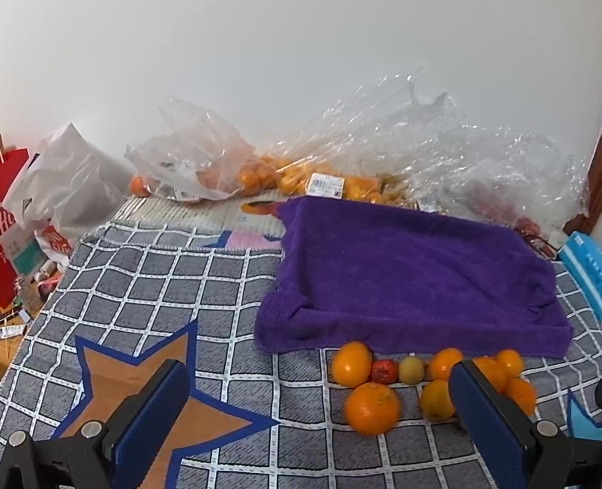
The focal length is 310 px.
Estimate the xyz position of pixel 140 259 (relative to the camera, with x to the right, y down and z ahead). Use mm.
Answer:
(-192, 14, 336)

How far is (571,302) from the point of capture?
32.3 cm

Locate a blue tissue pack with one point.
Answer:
(595,277)

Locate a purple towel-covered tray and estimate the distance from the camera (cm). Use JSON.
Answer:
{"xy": [405, 271], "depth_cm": 35.7}

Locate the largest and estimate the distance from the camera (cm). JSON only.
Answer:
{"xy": [372, 408], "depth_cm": 19.1}

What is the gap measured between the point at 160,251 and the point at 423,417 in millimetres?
333

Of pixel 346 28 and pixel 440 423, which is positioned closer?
pixel 440 423

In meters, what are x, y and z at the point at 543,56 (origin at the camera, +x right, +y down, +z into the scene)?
(0.453, -0.383, 0.378)

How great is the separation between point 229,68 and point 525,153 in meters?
0.47

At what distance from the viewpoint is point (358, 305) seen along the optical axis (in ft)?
1.00

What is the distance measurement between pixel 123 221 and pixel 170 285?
0.14 metres

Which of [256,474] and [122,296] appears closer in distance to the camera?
[256,474]

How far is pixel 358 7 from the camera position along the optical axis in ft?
1.28

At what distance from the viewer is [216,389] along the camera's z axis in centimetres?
22.1

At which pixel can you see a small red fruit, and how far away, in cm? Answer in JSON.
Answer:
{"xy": [384, 371], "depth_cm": 23.1}

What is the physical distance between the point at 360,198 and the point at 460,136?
183 mm

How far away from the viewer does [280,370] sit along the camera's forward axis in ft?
0.80

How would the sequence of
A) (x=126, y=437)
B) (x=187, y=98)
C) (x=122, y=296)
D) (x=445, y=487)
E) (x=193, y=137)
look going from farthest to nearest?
(x=187, y=98), (x=193, y=137), (x=122, y=296), (x=445, y=487), (x=126, y=437)

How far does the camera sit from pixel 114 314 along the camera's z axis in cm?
27.1

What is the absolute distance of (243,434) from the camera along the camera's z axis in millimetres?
190

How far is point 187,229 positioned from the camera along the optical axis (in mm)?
386
